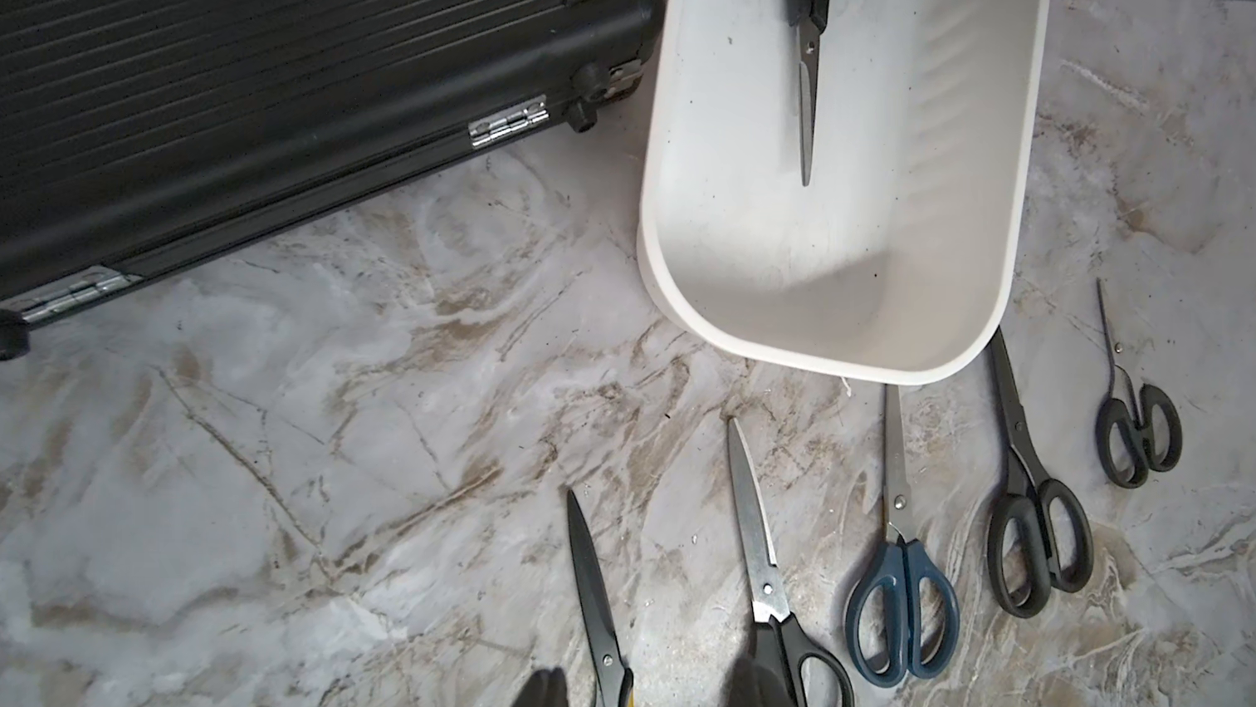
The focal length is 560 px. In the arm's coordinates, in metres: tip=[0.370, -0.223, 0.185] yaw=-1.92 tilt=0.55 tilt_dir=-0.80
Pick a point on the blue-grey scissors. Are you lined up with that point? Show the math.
Blue-grey scissors: pixel (905, 568)
Going straight down, the gripper lands at: (563, 496)
Error right in the picture ≈ 0.175 m
Error up in the picture ≈ -0.043 m
Picture right, in the arm's axes = (cos(yaw), sin(yaw)) = (cos(-1.92), sin(-1.92)) = (-0.342, -0.940)
Picture up, in the arm's axes = (-sin(yaw), cos(yaw)) = (0.940, -0.342)
Move = error right · picture right + error up · picture up = 0.175 · (-0.342, -0.940) + (-0.043) · (0.940, -0.342) = (-0.100, -0.150) m
Target = tip + move = (0.370, -0.223) + (-0.100, -0.150) = (0.270, -0.373) m
Length of the move = √((-0.100)² + (-0.150)²) = 0.180 m
Lined up (within 0.02 m)? 0.180 ≥ 0.02, so no
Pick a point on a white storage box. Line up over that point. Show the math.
White storage box: pixel (849, 277)
Going straight down, the gripper lands at: (563, 496)
Error right in the picture ≈ 0.145 m
Error up in the picture ≈ 0.099 m
Picture right, in the arm's axes = (cos(yaw), sin(yaw)) = (cos(-1.92), sin(-1.92)) = (-0.342, -0.940)
Picture up, in the arm's axes = (-sin(yaw), cos(yaw)) = (0.940, -0.342)
Move = error right · picture right + error up · picture up = 0.145 · (-0.342, -0.940) + 0.099 · (0.940, -0.342) = (0.043, -0.170) m
Target = tip + move = (0.370, -0.223) + (0.043, -0.170) = (0.413, -0.393) m
Length of the move = √(0.043² + (-0.170)²) = 0.175 m
Lined up before the move (within 0.02 m)? 0.175 ≥ 0.02, so no
